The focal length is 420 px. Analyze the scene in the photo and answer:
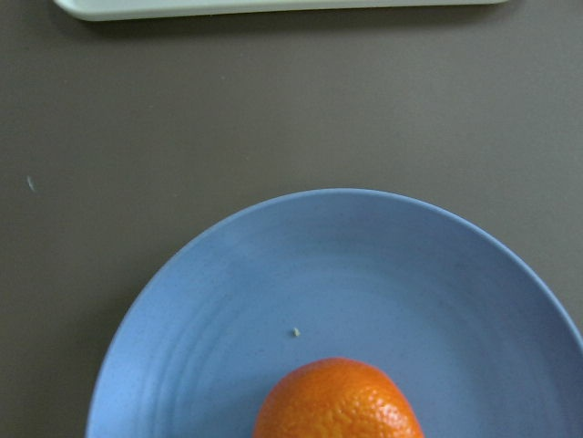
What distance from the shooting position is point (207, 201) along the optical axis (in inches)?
9.46

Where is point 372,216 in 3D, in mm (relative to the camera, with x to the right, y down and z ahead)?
(39, 0, 209)

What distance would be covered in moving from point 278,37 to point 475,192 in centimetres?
15.1

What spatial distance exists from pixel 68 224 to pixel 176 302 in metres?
0.087

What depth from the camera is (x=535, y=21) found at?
10.12 inches

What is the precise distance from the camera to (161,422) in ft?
0.661

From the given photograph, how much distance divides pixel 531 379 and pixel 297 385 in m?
0.112

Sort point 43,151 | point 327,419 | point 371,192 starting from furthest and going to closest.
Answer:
point 43,151 > point 371,192 > point 327,419

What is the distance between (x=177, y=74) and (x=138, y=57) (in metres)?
0.028

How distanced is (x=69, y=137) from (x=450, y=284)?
0.232m

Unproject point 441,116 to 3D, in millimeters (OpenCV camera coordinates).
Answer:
(87, -59, 245)

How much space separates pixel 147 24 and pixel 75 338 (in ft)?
0.640

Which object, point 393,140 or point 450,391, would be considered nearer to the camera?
point 450,391

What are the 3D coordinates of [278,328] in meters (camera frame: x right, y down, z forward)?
(-0.007, 0.057, 0.216)

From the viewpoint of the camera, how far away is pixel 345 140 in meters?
0.245

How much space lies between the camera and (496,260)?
0.646 ft

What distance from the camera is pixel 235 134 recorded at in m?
0.249

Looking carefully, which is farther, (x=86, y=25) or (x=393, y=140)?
(x=86, y=25)

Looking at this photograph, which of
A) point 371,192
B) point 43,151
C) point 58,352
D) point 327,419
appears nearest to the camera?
point 327,419

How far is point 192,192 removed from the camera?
242mm

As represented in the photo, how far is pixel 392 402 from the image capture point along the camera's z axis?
0.552ft

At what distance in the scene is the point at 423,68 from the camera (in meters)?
0.253

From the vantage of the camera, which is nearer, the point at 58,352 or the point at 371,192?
the point at 371,192
